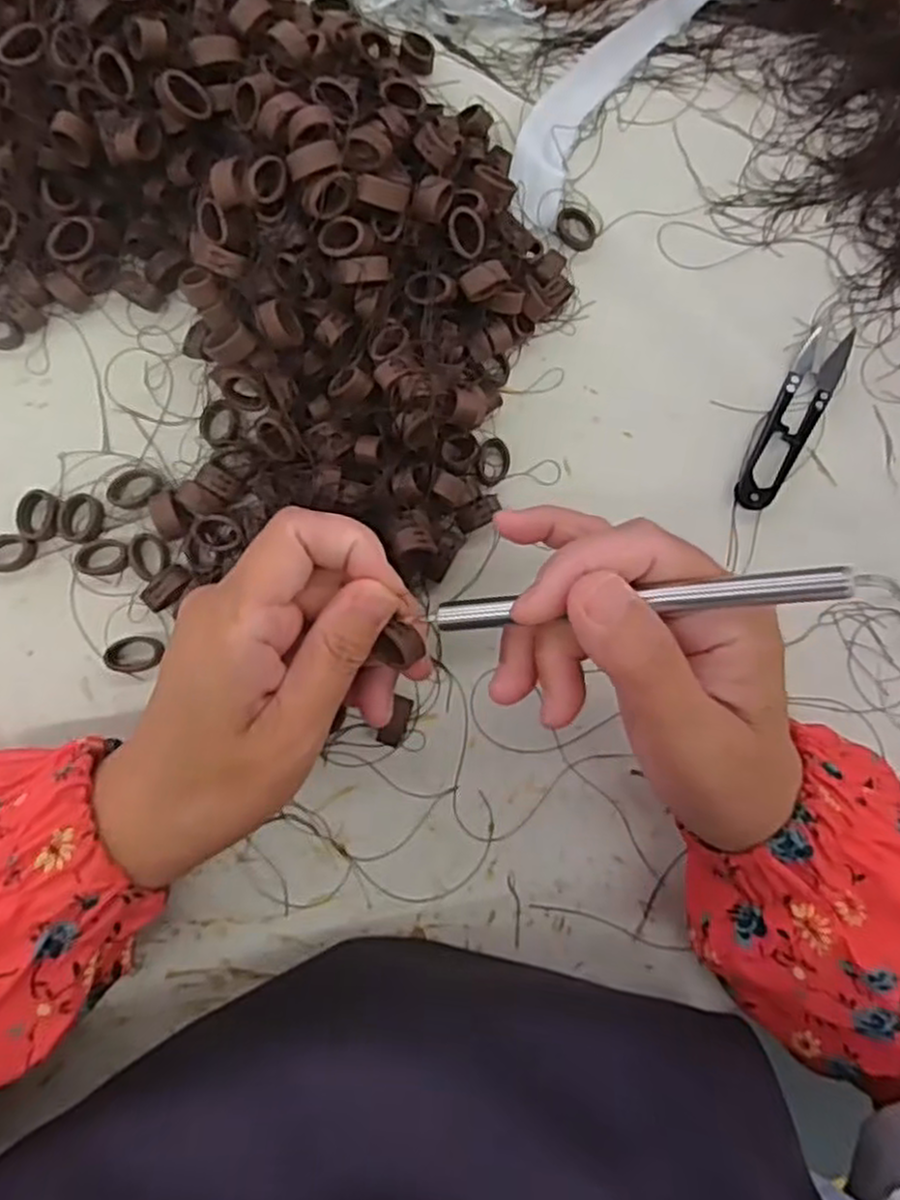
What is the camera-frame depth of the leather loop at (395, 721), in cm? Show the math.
Edge pixels: (409, 698), (385, 746)
Actual size across the view ≈ 2.3 cm
Apparent size = √((409 - 385)² + (746 - 698)²) = 54 px
Focal length ≈ 760 px
Distance from the camera = focal length · actual size / apparent size = 760 · 2.3 / 54 = 32.4 cm
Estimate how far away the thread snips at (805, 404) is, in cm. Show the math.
Edge pixels: (850, 332), (754, 513)
Actual size across the view ≈ 9.8 cm
Apparent size = √((850 - 754)² + (513 - 332)²) = 205 px
Distance from the camera = focal length · actual size / apparent size = 760 · 9.8 / 205 = 36.3 cm
